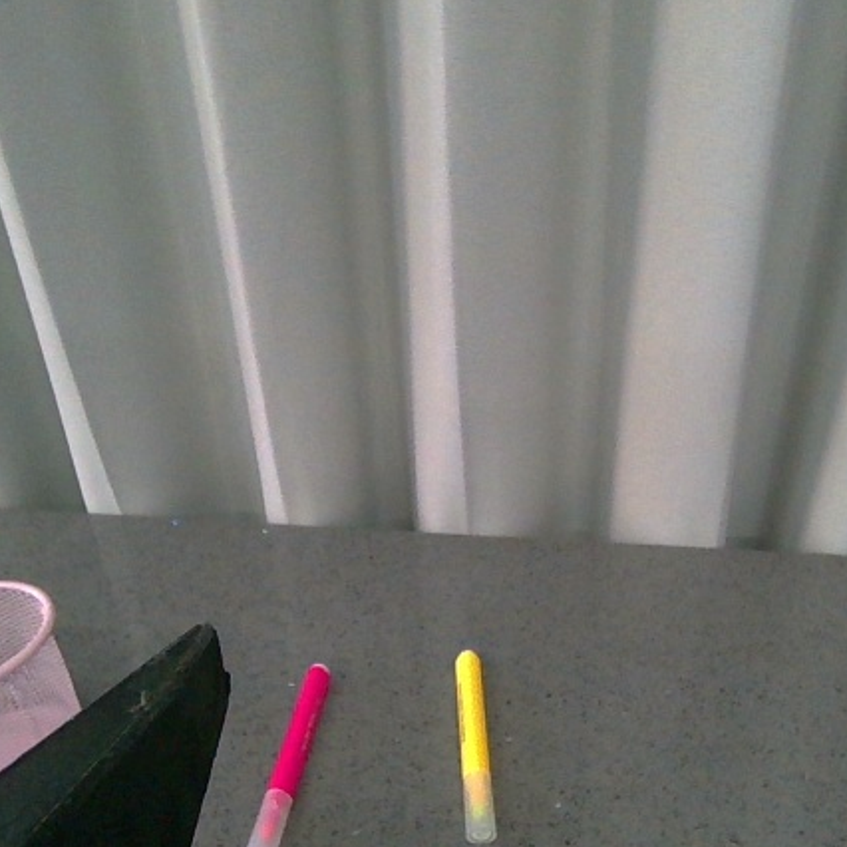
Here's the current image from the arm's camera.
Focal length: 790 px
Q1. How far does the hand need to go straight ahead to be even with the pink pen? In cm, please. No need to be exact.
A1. 19

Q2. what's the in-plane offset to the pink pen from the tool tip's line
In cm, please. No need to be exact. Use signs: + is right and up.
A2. -11, -29

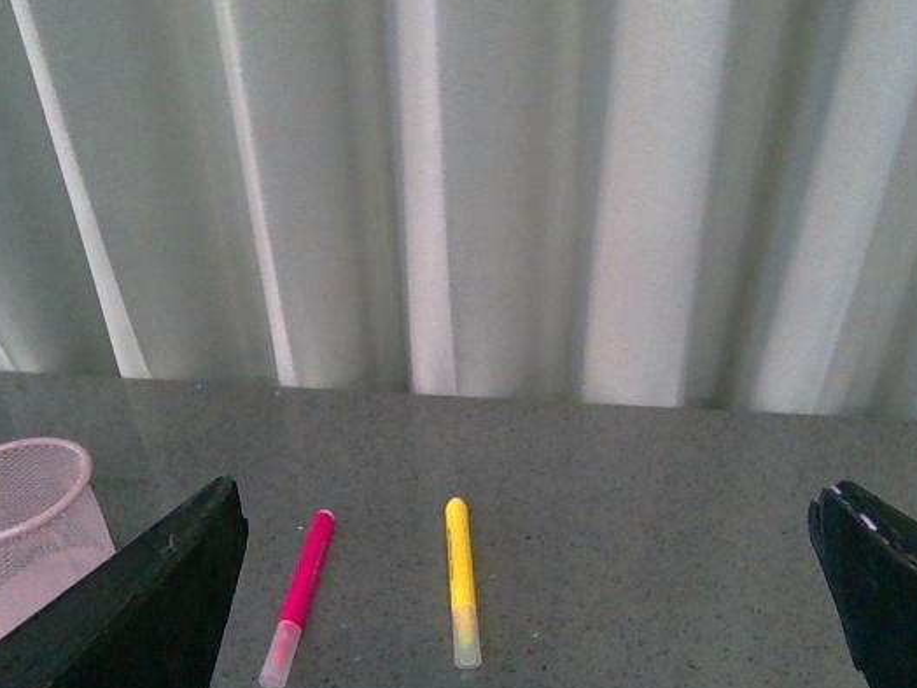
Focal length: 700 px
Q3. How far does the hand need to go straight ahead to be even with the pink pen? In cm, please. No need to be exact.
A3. 21

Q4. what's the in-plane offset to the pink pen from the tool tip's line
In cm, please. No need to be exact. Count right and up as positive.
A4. -11, -29

